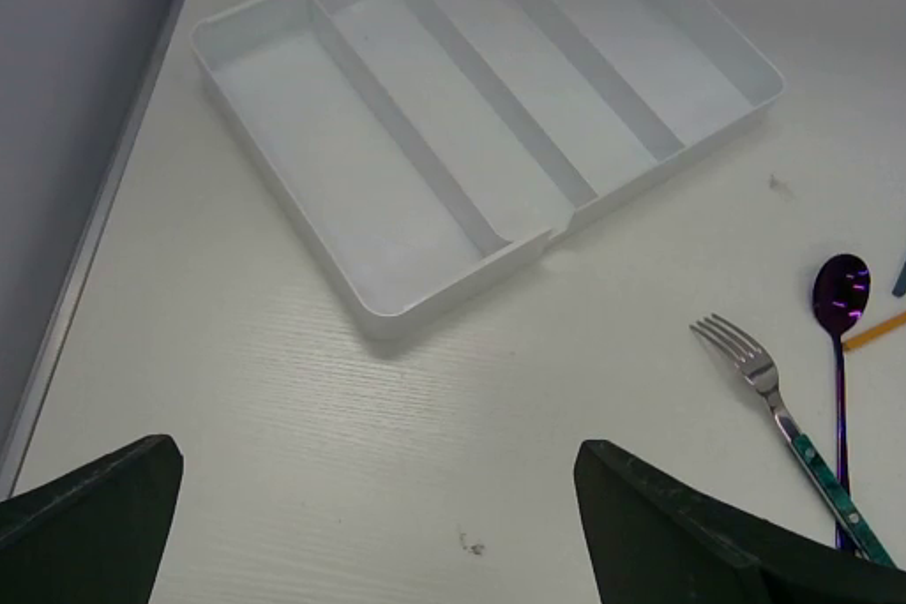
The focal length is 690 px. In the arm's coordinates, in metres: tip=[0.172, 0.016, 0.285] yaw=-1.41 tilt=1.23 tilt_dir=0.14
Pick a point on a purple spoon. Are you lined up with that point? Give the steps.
Purple spoon: at (836, 331)
Going straight down, the gripper lands at: (374, 558)
Gap right in the picture ≈ 0.313 m
Gap up in the picture ≈ 0.150 m
Picture right, in the arm's axes = (cos(yaw), sin(yaw)) = (cos(-1.41), sin(-1.41)) = (0.160, -0.987)
Picture up, in the arm's axes = (-sin(yaw), cos(yaw)) = (0.987, 0.160)
Move = gap right · picture right + gap up · picture up = 0.313 · (0.160, -0.987) + 0.150 · (0.987, 0.160) = (0.198, -0.285) m
New position = tip + move = (0.172, 0.016) + (0.198, -0.285) = (0.370, -0.269) m
Length of the move = √(0.198² + (-0.285)²) = 0.347 m
Lined up (within 0.02 m)? 0.347 ≥ 0.02, so no
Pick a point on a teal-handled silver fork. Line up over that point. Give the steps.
Teal-handled silver fork: at (781, 424)
Going straight down, the gripper lands at: (374, 558)
Gap right in the picture ≈ 0.262 m
Gap up in the picture ≈ 0.083 m
Picture right, in the arm's axes = (cos(yaw), sin(yaw)) = (cos(-1.41), sin(-1.41)) = (0.160, -0.987)
Picture up, in the arm's axes = (-sin(yaw), cos(yaw)) = (0.987, 0.160)
Move = gap right · picture right + gap up · picture up = 0.262 · (0.160, -0.987) + 0.083 · (0.987, 0.160) = (0.124, -0.245) m
New position = tip + move = (0.172, 0.016) + (0.124, -0.245) = (0.296, -0.229) m
Length of the move = √(0.124² + (-0.245)²) = 0.275 m
Lined up before moving (within 0.02 m)? 0.275 ≥ 0.02, so no
